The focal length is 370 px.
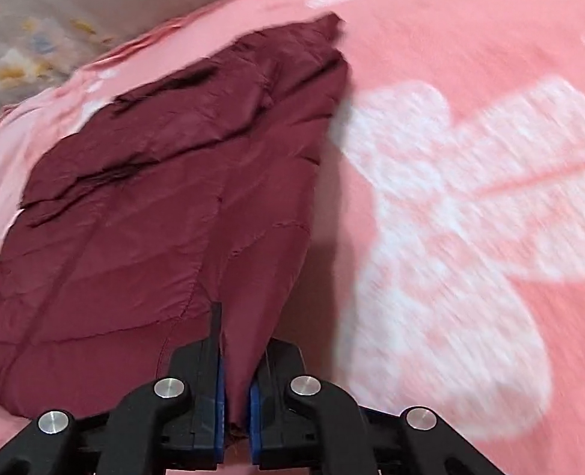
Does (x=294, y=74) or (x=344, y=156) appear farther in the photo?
(x=294, y=74)

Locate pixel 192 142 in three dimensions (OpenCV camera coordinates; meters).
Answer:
(-0.089, -0.086, 0.319)

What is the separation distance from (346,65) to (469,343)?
0.26m

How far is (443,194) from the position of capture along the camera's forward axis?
0.727 feet

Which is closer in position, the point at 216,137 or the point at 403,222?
the point at 403,222

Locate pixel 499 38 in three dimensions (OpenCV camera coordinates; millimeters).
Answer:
(216, -191, 293)

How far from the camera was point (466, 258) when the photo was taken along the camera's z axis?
0.622 ft

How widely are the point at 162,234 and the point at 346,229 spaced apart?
136 millimetres

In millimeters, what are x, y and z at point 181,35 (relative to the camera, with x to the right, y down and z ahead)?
(-228, -440, 699)

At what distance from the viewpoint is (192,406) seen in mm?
75

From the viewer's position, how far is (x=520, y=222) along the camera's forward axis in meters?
0.19

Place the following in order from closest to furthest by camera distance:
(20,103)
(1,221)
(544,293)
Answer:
1. (544,293)
2. (1,221)
3. (20,103)

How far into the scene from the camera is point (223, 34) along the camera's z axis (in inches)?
23.70

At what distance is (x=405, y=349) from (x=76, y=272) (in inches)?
10.52

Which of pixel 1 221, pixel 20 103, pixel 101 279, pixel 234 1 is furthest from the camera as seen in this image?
pixel 20 103

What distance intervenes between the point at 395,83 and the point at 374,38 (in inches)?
4.71

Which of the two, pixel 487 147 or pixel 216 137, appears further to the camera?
pixel 216 137

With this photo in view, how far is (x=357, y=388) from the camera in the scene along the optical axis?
171 millimetres

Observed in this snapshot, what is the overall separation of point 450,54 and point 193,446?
0.37m

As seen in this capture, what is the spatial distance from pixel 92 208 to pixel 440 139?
0.33 meters

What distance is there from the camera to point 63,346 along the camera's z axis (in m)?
0.23

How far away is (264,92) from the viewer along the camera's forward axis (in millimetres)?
317

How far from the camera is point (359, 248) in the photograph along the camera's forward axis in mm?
222
